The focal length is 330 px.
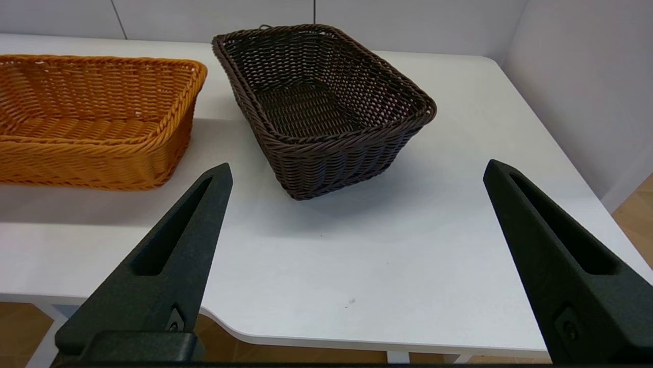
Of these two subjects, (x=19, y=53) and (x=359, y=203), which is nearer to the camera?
(x=359, y=203)

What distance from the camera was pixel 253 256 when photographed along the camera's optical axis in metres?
0.333

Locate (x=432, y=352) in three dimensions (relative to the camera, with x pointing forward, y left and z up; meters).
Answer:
(0.280, -0.090, -0.142)

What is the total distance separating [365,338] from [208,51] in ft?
2.216

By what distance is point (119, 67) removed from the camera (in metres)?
0.460

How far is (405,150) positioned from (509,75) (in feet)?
1.353

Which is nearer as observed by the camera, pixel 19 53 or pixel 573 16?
pixel 573 16

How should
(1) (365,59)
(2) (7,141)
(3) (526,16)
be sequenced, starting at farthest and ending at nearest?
(3) (526,16), (1) (365,59), (2) (7,141)

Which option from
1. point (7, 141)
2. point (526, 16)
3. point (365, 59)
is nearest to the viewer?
point (7, 141)

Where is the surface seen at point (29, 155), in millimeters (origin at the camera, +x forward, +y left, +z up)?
(339, 309, 31)

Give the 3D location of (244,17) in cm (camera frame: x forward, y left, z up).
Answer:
(70.3, 17.7, 36.1)

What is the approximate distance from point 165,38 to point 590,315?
87.7 centimetres

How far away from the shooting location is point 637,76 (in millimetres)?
398

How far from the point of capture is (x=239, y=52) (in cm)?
49.6

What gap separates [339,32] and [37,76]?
0.439 m

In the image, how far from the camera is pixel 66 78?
1.540 feet

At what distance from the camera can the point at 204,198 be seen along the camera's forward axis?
0.101 meters

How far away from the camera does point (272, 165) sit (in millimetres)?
367

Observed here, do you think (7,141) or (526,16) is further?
(526,16)

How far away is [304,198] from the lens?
0.389m

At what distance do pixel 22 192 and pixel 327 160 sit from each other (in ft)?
1.208

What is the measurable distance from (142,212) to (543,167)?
519 millimetres

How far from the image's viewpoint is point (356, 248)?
0.344m
